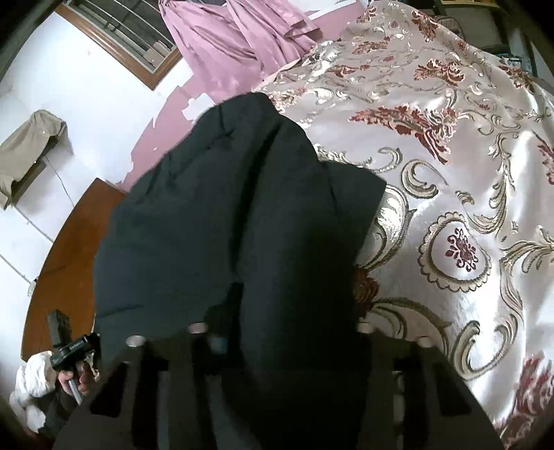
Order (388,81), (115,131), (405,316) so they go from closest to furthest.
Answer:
(405,316), (388,81), (115,131)

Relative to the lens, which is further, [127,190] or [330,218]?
[127,190]

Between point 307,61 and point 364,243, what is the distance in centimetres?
94.6

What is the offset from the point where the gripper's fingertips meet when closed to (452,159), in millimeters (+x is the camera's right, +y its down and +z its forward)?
(214, -128, 57)

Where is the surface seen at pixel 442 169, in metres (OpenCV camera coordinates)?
(0.181, -0.072, 0.175)

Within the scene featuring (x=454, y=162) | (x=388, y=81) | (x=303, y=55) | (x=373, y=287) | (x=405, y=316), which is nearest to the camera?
(x=405, y=316)

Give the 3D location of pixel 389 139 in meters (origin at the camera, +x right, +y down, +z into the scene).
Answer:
(0.111, -0.094, 0.177)

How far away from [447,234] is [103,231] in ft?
5.453

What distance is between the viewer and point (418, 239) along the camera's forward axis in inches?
4.81

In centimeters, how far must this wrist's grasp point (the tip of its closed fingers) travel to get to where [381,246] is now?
7.5

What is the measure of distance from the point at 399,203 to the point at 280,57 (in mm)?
1072

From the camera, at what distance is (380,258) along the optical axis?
13.0cm

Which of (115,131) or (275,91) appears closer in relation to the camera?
(275,91)

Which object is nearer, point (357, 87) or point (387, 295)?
point (387, 295)

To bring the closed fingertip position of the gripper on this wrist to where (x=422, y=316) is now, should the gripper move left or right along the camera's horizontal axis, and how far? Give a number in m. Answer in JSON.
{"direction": "right", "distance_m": 0.084}

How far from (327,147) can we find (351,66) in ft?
1.637

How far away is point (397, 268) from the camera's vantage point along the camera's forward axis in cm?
12.1

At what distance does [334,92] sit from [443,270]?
0.335 meters

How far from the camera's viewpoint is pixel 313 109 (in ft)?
0.978

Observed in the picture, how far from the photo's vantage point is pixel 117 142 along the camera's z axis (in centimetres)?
108.6

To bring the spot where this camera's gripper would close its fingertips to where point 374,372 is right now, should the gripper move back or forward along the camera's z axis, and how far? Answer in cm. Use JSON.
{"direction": "back", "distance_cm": 7.5}

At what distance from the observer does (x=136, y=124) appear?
102.6 cm

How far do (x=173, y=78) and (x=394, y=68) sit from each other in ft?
3.682

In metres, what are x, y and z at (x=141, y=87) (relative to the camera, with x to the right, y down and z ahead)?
(-0.826, -0.880, 0.850)

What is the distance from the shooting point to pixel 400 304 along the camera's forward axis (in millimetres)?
109

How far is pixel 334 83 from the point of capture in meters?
0.343

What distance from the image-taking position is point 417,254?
4.64 inches
